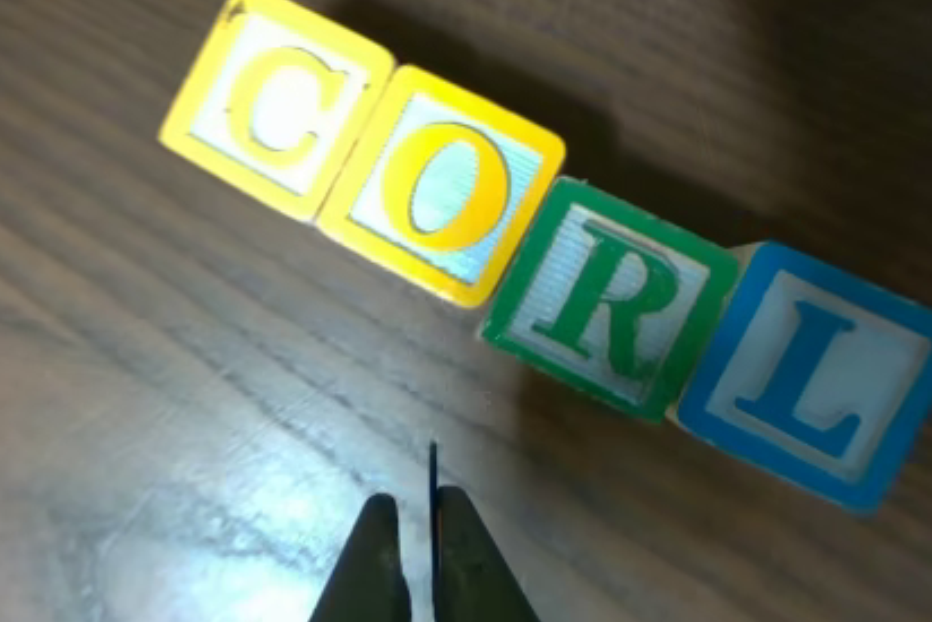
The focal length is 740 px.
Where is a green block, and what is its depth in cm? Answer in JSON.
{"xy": [605, 311], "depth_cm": 10.7}
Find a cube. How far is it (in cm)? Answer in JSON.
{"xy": [288, 75], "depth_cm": 11.4}
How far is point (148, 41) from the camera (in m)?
0.15
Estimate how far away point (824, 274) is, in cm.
10.2
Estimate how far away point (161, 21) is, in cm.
14.9
